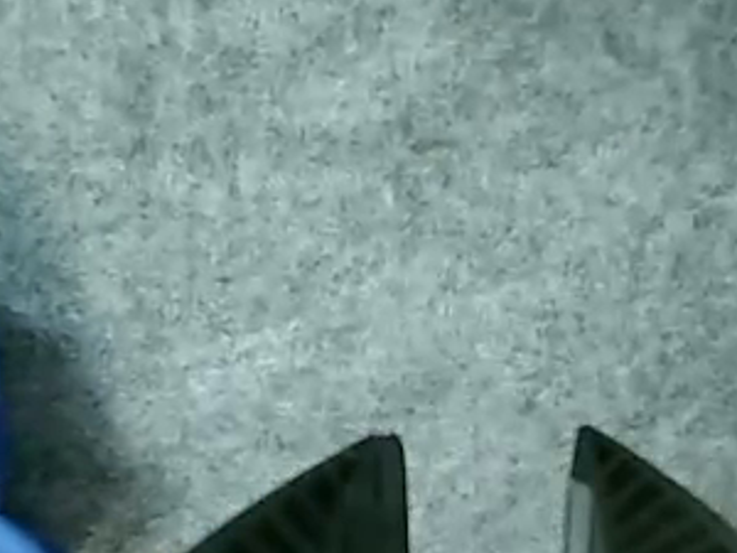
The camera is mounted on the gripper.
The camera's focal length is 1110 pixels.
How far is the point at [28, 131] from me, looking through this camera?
Approx. 169mm
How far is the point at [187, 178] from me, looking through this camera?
Approx. 173mm
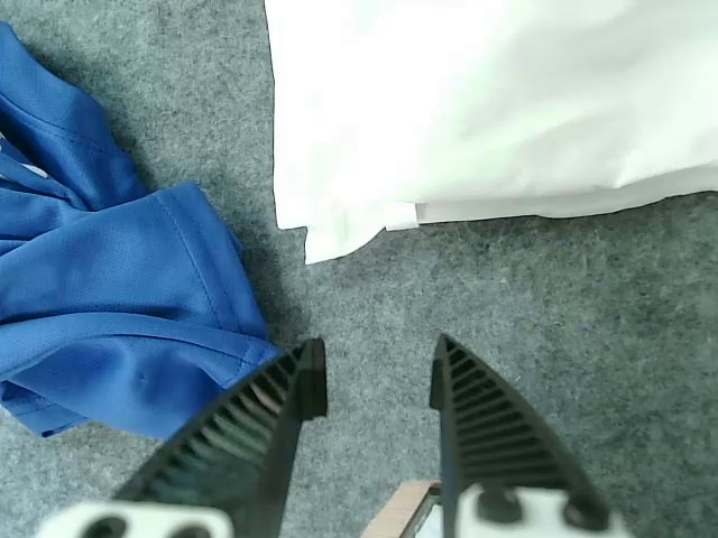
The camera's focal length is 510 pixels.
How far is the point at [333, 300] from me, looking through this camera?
Approx. 231mm
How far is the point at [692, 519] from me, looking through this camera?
Approx. 216mm
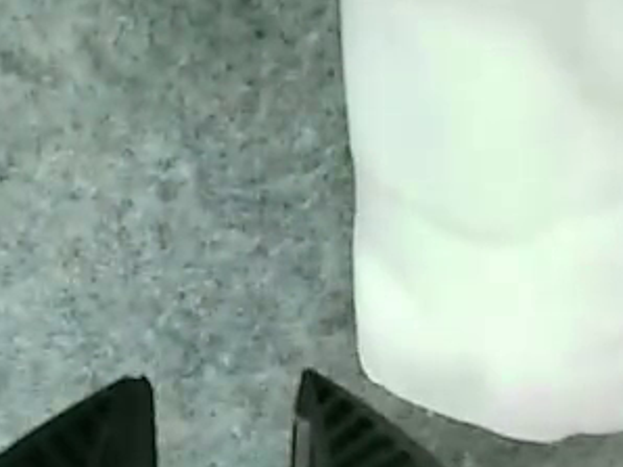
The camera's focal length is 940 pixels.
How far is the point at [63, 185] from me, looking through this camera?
Approx. 154mm
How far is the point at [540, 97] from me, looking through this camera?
Approx. 153mm
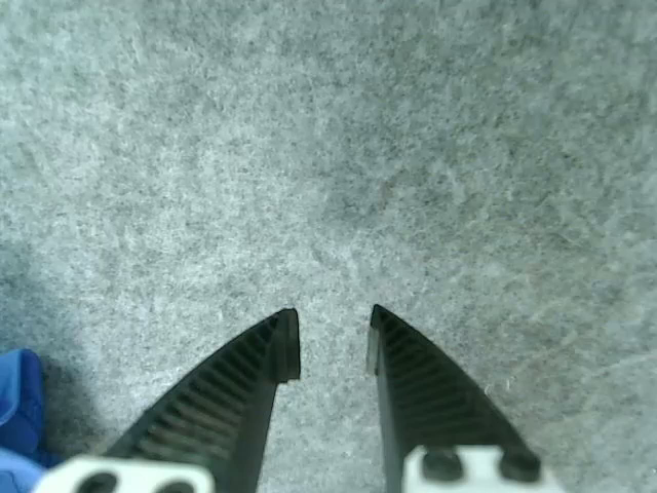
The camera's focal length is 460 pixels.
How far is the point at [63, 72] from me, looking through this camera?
Approx. 130mm
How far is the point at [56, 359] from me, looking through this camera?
Approx. 167mm
